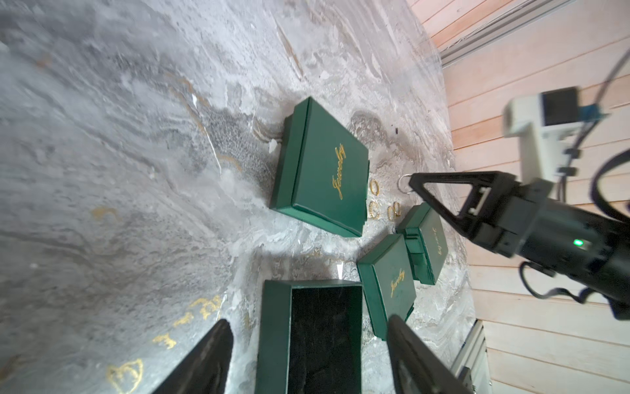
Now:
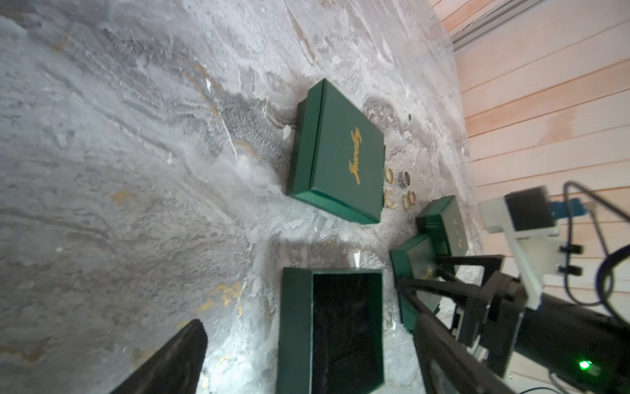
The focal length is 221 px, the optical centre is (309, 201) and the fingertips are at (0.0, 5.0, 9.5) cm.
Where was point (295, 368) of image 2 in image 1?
[272, 382]
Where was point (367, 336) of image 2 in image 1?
[346, 347]
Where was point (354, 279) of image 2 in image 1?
[335, 292]
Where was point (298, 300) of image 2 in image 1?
[277, 313]
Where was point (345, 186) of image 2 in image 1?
[327, 201]
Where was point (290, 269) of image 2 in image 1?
[272, 282]
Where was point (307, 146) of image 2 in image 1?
[291, 163]
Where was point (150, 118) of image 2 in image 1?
[134, 133]
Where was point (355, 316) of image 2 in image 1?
[335, 328]
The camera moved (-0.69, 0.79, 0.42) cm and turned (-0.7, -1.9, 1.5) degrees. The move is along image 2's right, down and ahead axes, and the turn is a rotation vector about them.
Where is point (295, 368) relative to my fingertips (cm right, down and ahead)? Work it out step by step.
Same point in image 1: (272, 382)
Lens distortion: small
With the camera's turn undone = (272, 382) rotated by (0.7, 1.9, -1.5) degrees = (284, 378)
Parallax in x = 284 - 295 = -11 px
Pixels from centre = 284 - 309 = -25 px
Depth = (focal length * move right - pixels from centre * move ahead) / parallax = (221 * (-0.69) - (-25) * 0.42) / (-11) = (-152.49 - (-10.5)) / (-11) = -141.99 / (-11) = 12.9 cm
Right of the camera ~ -0.8 cm
Down from the camera ~ 9.1 cm
Offset = (right, down, depth) - fingertips = (-0.8, 9.1, 12.9) - (0.0, 5.0, 9.5) = (-0.8, 4.1, 3.4) cm
Would the fingertips close on that exact spot? no
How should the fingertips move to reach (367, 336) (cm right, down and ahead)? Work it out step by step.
Same point in image 1: (346, 347)
Lens distortion: small
With the camera's turn undone = (346, 347) rotated by (0.7, 1.9, -1.5) degrees = (357, 343)
Parallax in x = 357 - 367 = -10 px
Pixels from centre = 357 - 309 = 48 px
Depth = (focal length * move right - pixels from centre * move ahead) / parallax = (221 * (-0.69) - 48 * 0.42) / (-10) = (-152.49 - 20.16) / (-10) = -172.65 / (-10) = 17.3 cm
Right of the camera ~ 4.6 cm
Down from the camera ~ 9.9 cm
Offset = (right, down, depth) - fingertips = (4.6, 9.9, 17.3) - (0.0, 5.0, 9.5) = (4.6, 4.9, 7.8) cm
Would the fingertips close on that exact spot? no
